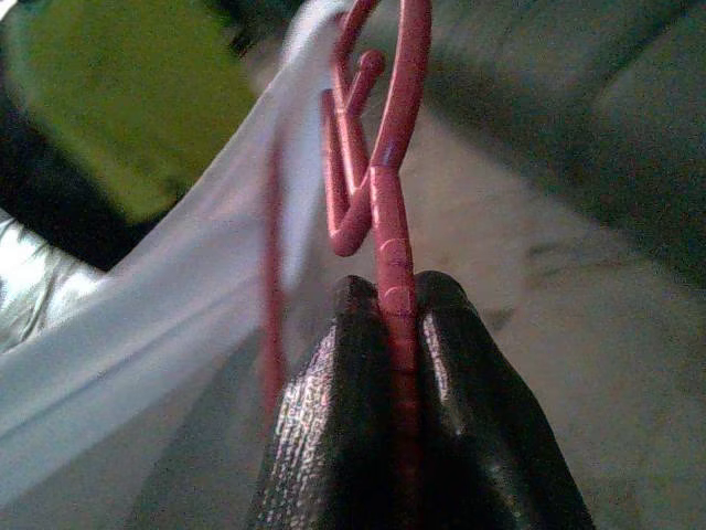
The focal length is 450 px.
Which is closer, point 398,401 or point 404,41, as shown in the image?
point 398,401

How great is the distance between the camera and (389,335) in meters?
0.071

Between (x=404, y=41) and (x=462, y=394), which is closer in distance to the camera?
(x=462, y=394)

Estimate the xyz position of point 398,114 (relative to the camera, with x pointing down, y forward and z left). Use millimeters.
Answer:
(-31, 93, -10)

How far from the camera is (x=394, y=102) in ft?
0.307

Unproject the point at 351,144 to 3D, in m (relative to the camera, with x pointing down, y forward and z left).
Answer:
(-0.034, 0.129, 0.000)

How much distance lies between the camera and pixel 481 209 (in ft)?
2.994

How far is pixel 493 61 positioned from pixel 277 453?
60.8 cm

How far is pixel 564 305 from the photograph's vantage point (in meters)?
0.799

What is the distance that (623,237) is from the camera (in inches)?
30.99

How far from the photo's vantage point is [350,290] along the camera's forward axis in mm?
80

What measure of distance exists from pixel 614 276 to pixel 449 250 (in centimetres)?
30.4

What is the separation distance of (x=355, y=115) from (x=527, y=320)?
75.9cm

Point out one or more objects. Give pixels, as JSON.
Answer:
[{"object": "red hanger", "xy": [381, 142]}]

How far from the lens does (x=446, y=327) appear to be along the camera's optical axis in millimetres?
68

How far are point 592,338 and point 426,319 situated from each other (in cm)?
83.2

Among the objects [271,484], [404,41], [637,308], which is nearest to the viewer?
[271,484]

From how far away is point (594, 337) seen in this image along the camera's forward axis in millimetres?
779
